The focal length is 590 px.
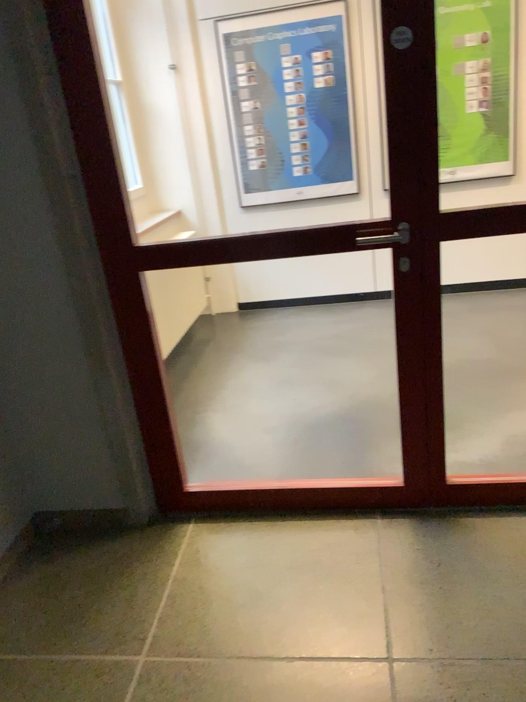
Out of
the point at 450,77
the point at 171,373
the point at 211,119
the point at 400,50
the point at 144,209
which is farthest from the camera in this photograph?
the point at 144,209

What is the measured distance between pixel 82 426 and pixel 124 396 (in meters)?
0.21

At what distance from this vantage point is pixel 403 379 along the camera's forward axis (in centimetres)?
204

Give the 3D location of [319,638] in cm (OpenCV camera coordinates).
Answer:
(17, 84, 175)

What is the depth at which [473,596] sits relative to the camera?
182 cm

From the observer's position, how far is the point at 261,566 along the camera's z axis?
2069mm

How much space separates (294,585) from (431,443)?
0.69 m

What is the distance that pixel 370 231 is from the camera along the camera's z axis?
6.17 ft

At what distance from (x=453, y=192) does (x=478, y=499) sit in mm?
2707

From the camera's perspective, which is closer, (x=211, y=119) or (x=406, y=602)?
(x=406, y=602)

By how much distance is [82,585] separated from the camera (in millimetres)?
2088

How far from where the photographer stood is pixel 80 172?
1919 millimetres

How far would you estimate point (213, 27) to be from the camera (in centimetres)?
412

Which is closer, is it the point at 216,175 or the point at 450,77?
the point at 450,77

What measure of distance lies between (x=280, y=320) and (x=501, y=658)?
3145 millimetres

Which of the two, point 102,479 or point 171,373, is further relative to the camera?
point 171,373

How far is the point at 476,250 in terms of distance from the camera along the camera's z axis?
180 inches

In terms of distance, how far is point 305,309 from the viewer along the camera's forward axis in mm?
4680

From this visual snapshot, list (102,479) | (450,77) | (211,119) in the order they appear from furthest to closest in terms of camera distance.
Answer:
(211,119), (450,77), (102,479)

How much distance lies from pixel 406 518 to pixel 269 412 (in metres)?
1.10

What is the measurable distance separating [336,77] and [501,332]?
209 cm

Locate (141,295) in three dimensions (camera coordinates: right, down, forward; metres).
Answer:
(-0.43, -0.20, 2.12)

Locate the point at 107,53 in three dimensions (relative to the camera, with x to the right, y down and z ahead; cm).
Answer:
(-111, -213, 422)
